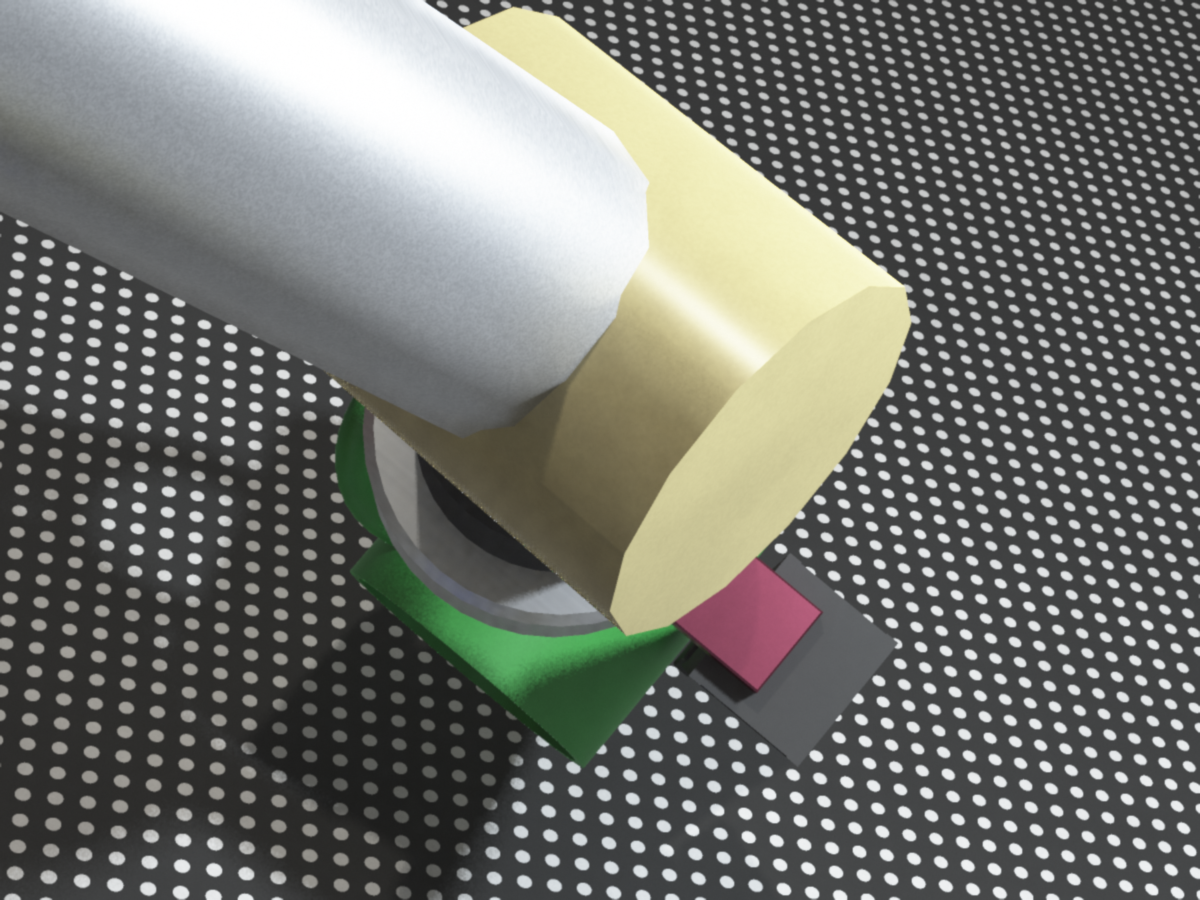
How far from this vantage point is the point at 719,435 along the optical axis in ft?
1.26

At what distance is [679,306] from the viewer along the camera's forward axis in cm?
38.4

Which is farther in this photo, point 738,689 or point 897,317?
point 738,689

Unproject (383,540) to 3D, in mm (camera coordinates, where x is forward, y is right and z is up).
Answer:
(676, -54, -22)

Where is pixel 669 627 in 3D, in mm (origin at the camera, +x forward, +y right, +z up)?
(680, 17, -44)

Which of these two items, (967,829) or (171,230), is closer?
(171,230)

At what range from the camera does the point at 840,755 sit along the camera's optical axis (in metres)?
0.79

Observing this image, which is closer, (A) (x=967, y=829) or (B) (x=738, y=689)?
(B) (x=738, y=689)

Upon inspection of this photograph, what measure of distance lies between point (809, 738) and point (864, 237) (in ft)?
1.38

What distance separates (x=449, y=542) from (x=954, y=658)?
33.0 centimetres

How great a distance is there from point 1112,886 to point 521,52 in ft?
1.48

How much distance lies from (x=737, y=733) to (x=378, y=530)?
0.16m

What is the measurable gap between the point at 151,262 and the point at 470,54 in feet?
0.18

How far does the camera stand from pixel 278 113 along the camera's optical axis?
32.8 cm

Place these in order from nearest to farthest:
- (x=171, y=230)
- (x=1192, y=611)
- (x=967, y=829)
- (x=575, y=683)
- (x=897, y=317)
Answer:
(x=171, y=230), (x=897, y=317), (x=575, y=683), (x=967, y=829), (x=1192, y=611)

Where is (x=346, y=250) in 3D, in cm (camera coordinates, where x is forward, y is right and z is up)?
(34.6, -3.2, 2.5)

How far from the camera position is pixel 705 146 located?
41.0cm

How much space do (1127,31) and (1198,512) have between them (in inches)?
11.62

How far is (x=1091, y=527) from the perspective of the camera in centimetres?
90.0

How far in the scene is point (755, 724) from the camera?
58.4 cm

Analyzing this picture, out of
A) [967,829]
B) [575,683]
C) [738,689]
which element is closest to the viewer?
[738,689]

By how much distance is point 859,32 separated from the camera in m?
1.08

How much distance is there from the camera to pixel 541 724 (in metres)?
0.67
